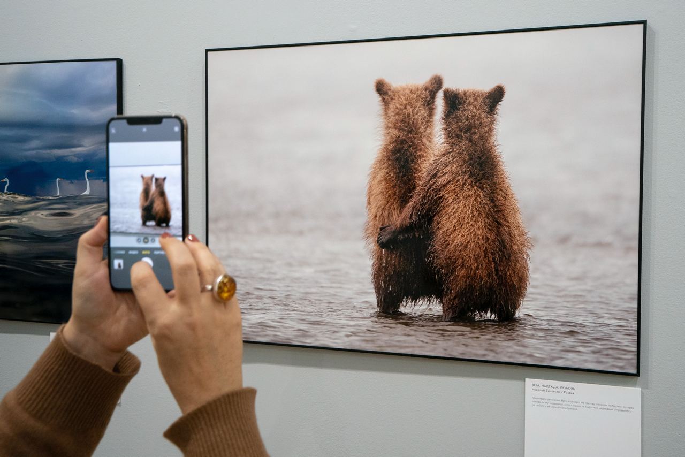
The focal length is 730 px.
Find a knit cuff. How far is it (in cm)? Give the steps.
Position in the image: (74, 388)
Endpoints: (15, 392), (130, 379)
Apparent span = √((130 − 15)² + (392 − 379)²) = 116 px
Physical span ≈ 9.0 cm
Depth = focal length × physical span / apparent span = 730 × 9.0 / 116 = 56.6 cm
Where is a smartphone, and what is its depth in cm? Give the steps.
Position in the image: (145, 193)
Endpoints: (129, 289), (151, 116)
Apparent span = √((151 − 129)² + (289 − 116)²) = 174 px
Physical span ≈ 14.8 cm
Depth = focal length × physical span / apparent span = 730 × 14.8 / 174 = 62.1 cm
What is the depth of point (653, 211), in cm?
81.8
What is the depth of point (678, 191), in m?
0.81
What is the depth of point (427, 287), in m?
0.88
